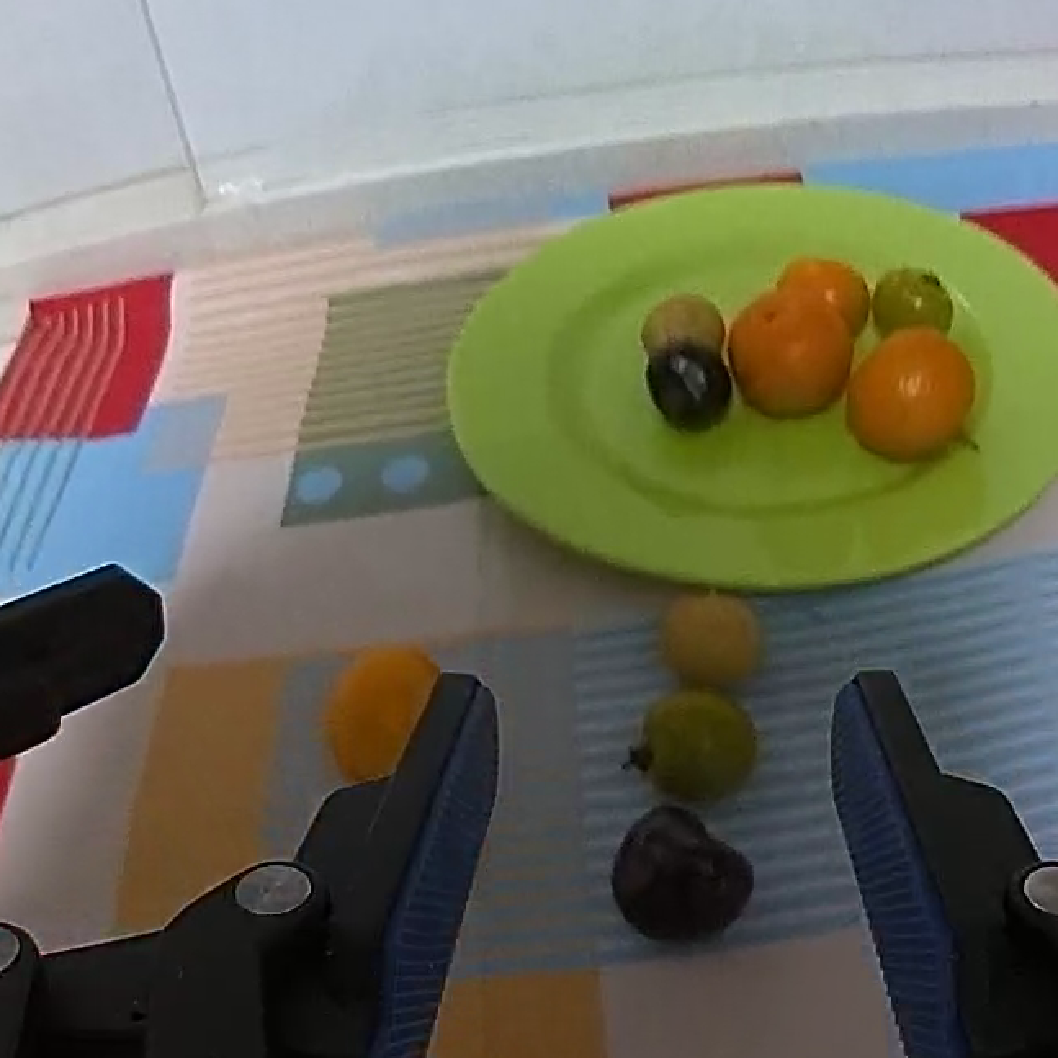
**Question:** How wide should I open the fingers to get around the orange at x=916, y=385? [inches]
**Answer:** 1.5 inches

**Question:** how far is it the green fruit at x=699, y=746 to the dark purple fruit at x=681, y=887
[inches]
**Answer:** 1.4 inches

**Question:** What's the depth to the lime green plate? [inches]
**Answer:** 12.0 inches

